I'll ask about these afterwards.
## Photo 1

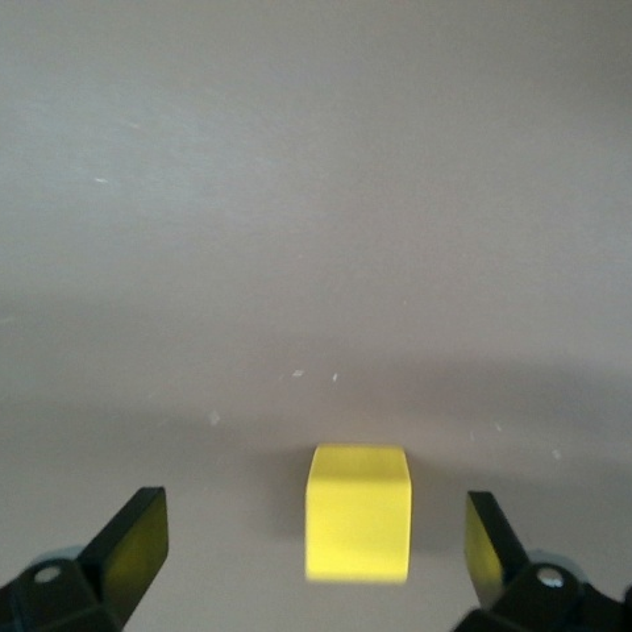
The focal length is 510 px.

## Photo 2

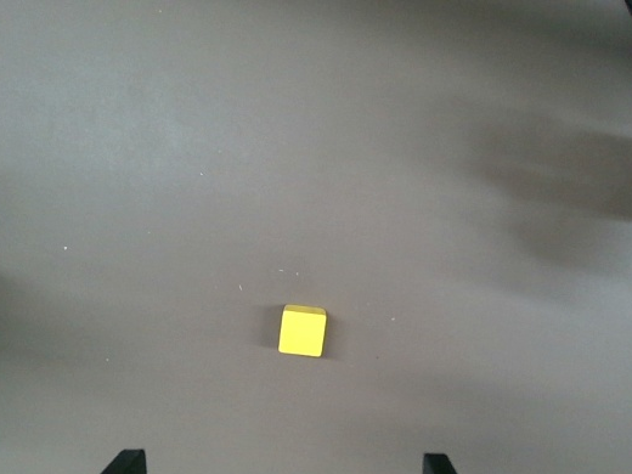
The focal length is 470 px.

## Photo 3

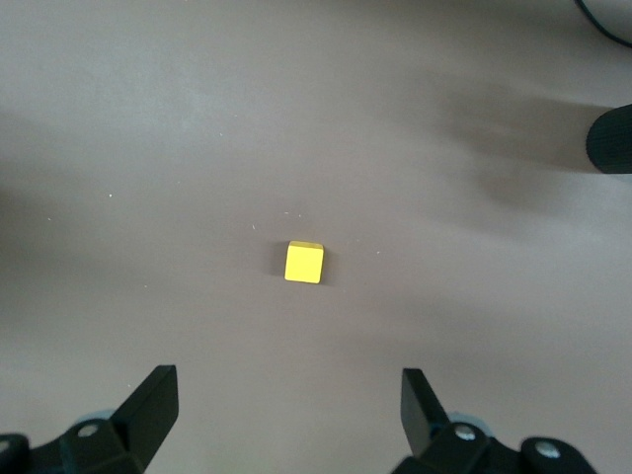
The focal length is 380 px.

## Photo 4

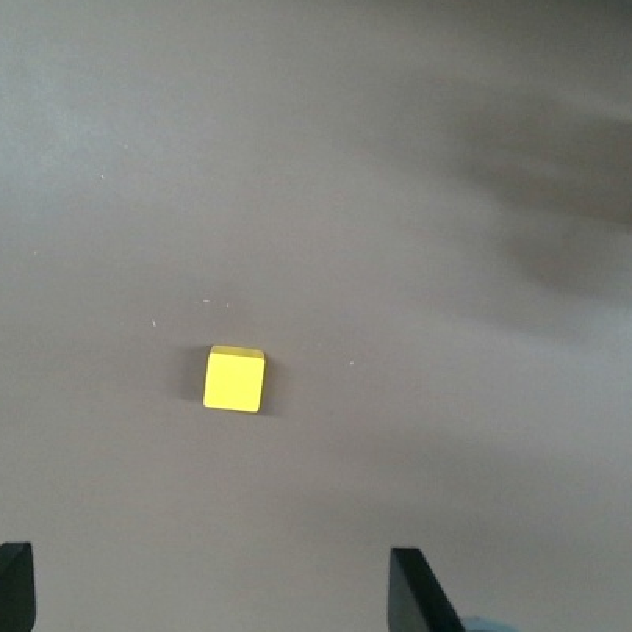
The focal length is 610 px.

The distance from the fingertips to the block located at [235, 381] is 368 millimetres.
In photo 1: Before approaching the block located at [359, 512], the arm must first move 14 millimetres to the right and 39 millimetres down.
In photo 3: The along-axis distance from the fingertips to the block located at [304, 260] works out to 367 millimetres.
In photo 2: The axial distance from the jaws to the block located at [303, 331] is 369 millimetres.
